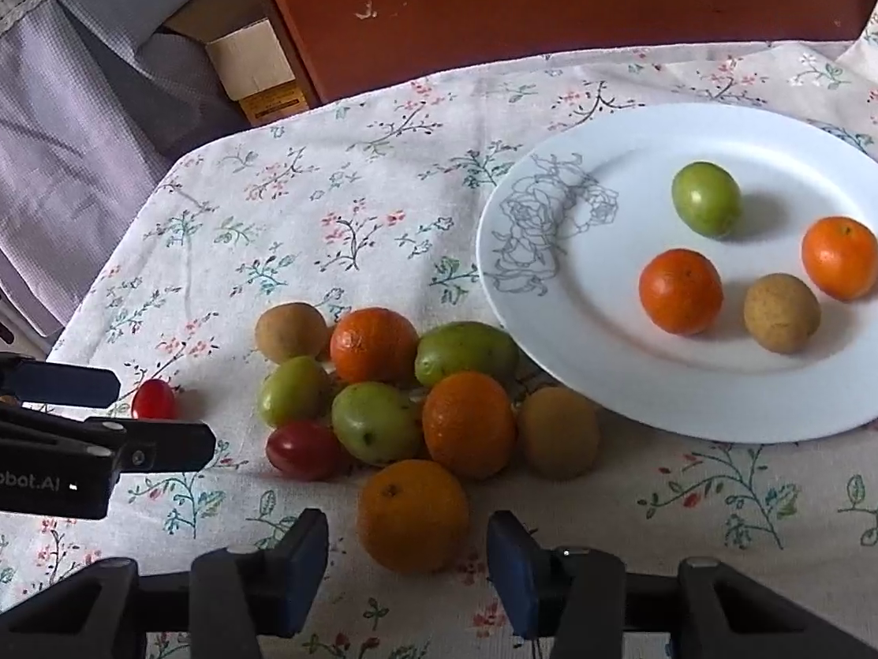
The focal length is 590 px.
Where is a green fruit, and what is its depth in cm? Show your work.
Pixel: (453, 348)
Opposite edges: (416, 355), (516, 350)
Apparent size = √((516 − 416)² + (355 − 350)²) = 100 px
Real size ≈ 3.5 cm
Depth = focal length × real size / apparent size = 590 × 3.5 / 100 = 20.6 cm
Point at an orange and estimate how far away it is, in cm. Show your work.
Pixel: (413, 511)
Opposite edges: (413, 460), (413, 572)
Apparent size = 572 − 460 = 112 px
Real size ≈ 3.3 cm
Depth = focal length × real size / apparent size = 590 × 3.3 / 112 = 17.4 cm
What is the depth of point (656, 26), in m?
0.298
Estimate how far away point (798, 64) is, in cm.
26.1
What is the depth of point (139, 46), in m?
0.458
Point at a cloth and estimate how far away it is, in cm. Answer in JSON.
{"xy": [365, 209], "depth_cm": 30.7}
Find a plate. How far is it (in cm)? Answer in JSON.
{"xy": [571, 226], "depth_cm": 24.1}
